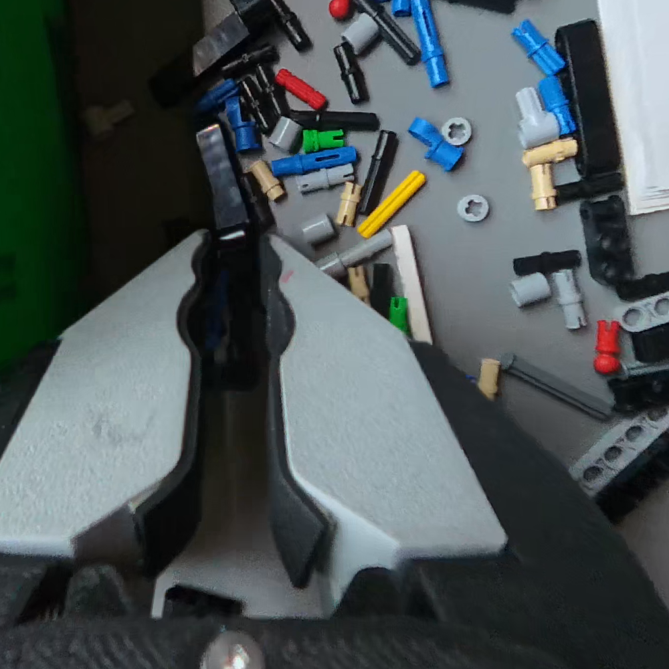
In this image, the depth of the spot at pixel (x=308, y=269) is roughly 4.5 in.
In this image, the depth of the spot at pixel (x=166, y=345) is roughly 3.6 in.
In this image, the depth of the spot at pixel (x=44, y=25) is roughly 4.9 in.
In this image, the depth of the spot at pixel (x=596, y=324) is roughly 6.5 in.
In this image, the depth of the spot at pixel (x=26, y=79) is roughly 4.5 in.
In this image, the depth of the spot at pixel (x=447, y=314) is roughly 6.5 in.
